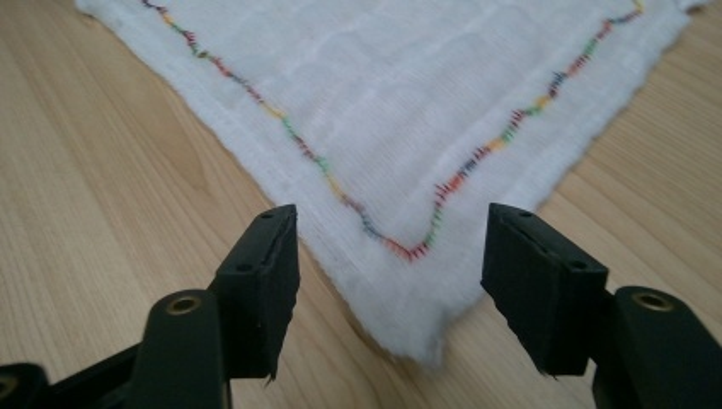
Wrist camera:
Can you estimate how far point (205, 212) is from the cloth located at (401, 109)? roughly 100 mm
Tell me how far into the scene the cloth located at (401, 109) sits, measured from the camera. roughly 177 mm
More than 300 mm between the camera and point (205, 212)? no
In terms of distance from the camera, does point (183, 220) exceed point (26, 62)? no
Please give distance of point (324, 293) from point (183, 220). roughly 66 mm
Which is further off, point (324, 293) or point (542, 123)? point (542, 123)
